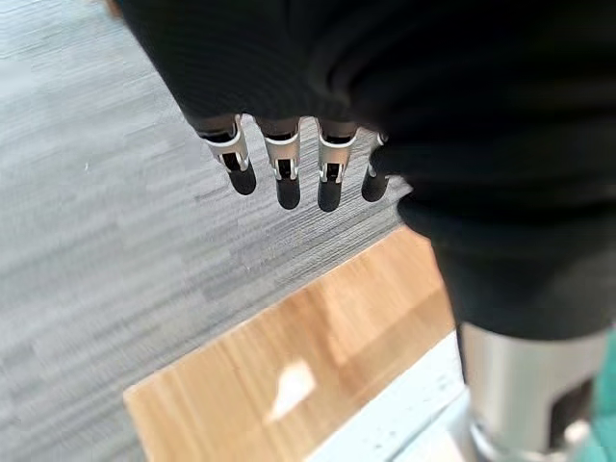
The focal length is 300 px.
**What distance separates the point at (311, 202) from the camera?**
77.5 cm.

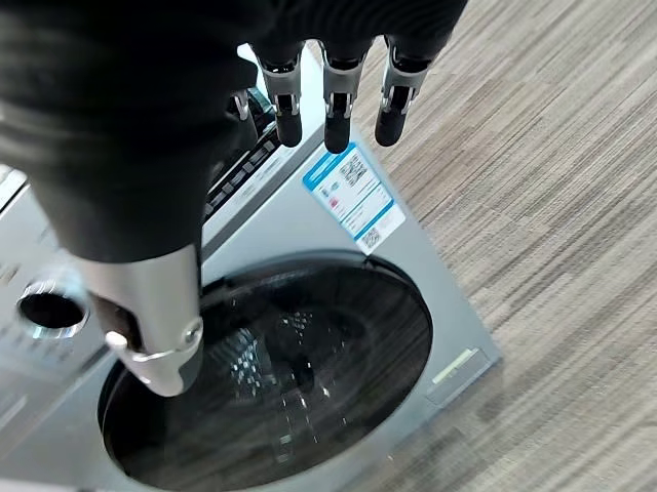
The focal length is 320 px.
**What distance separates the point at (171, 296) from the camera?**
8.8 cm.

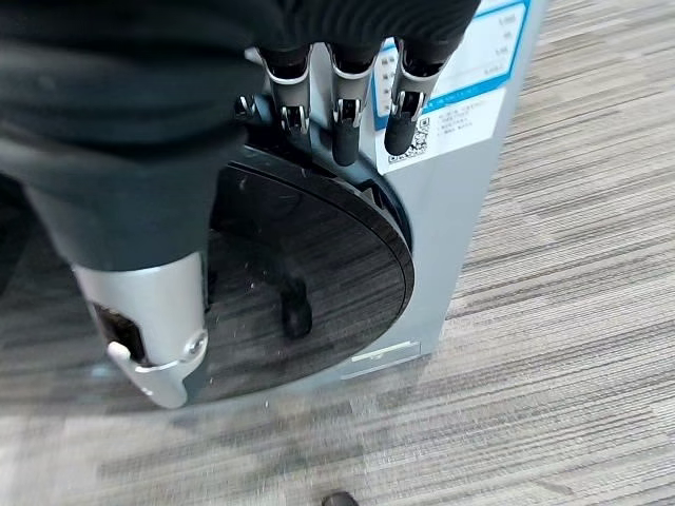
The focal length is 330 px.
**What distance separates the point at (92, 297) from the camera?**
7.2 cm.

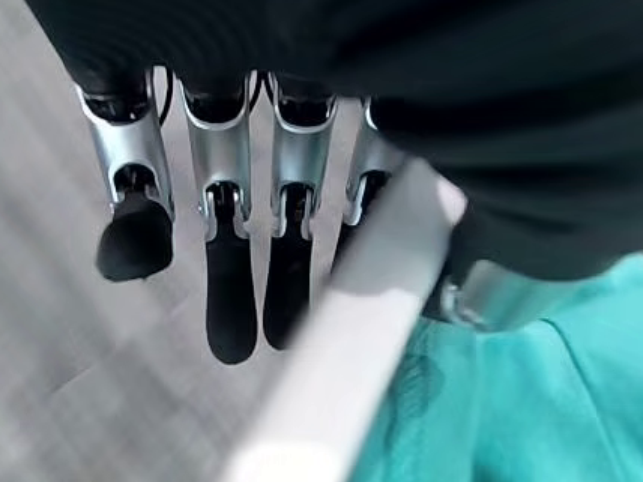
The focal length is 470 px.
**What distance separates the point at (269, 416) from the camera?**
8.3 cm.

